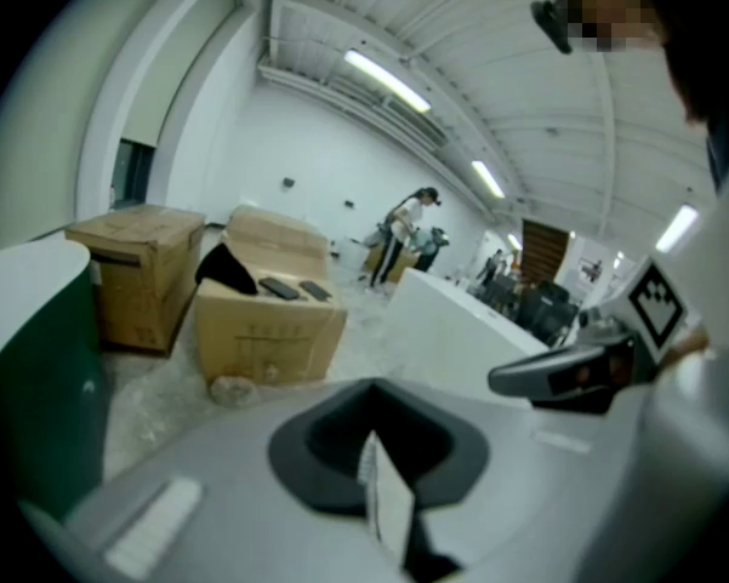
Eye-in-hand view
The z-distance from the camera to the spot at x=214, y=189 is 2.10 metres.
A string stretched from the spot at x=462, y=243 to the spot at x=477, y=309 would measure 4.36 metres.
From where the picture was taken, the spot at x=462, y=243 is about 4.81 metres away.
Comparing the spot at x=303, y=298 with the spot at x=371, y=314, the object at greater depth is the spot at x=371, y=314.
